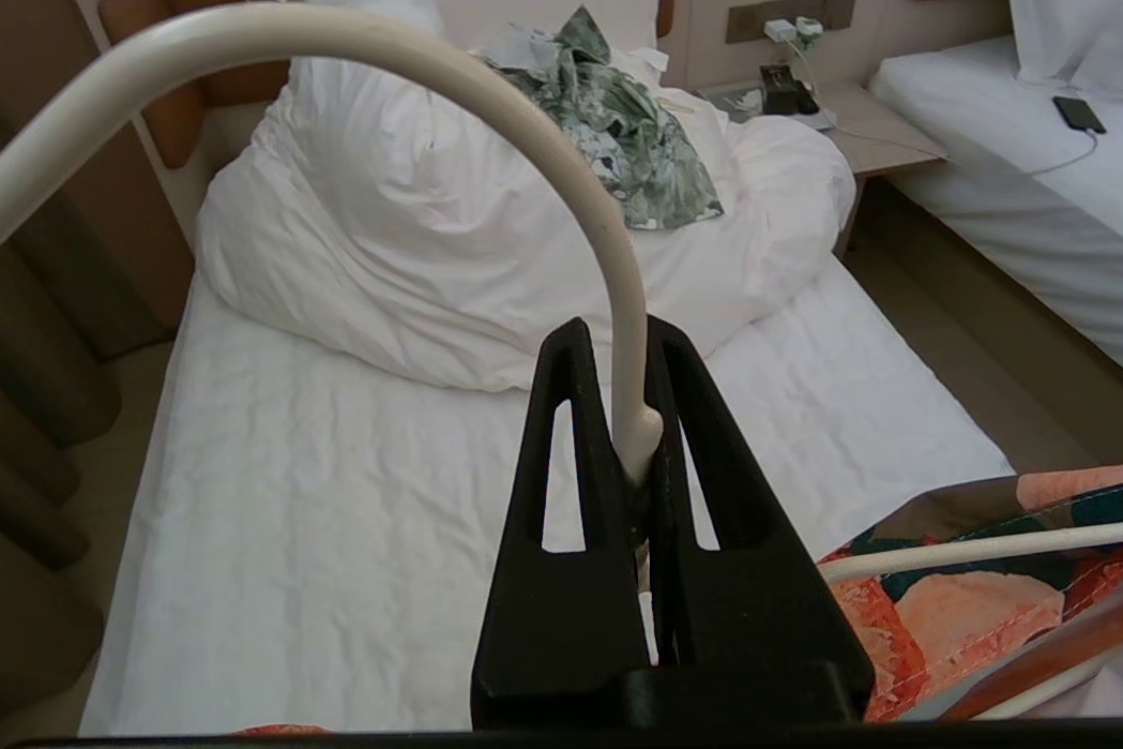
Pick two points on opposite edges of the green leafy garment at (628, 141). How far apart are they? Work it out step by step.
True size ≈ 37.7 cm
Endpoints: (529, 29), (699, 221)
Size in the image = √((699 - 529)² + (221 - 29)²) = 256 px
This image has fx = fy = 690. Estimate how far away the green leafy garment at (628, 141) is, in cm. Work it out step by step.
Depth = focal length × true size / size in the image = 690 × 37.7 / 256 = 101.6 cm
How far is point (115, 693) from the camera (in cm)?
77.6
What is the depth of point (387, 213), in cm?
97.1
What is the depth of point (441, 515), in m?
0.925
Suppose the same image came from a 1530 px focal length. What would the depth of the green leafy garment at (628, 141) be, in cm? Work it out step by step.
Depth = focal length × true size / size in the image = 1530 × 37.7 / 256 = 225.3 cm
